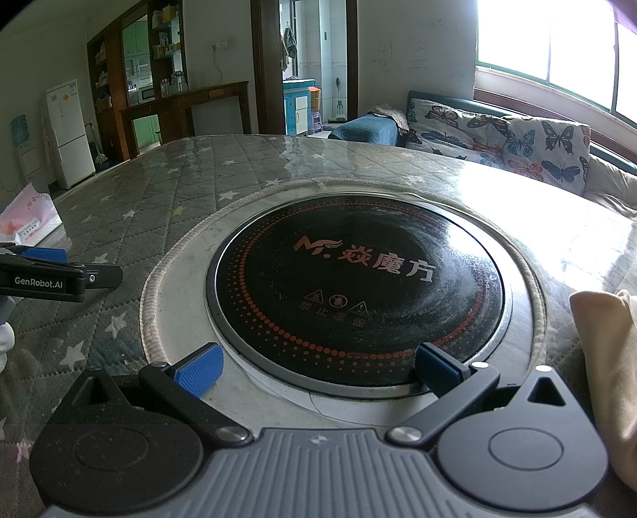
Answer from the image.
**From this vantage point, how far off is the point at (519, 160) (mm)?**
1250 mm

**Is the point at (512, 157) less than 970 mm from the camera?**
No

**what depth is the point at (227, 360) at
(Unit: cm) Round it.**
16 cm

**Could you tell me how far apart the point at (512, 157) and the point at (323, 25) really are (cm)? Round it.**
354 cm

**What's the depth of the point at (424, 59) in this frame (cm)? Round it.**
142 cm

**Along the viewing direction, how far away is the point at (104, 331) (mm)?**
165 mm

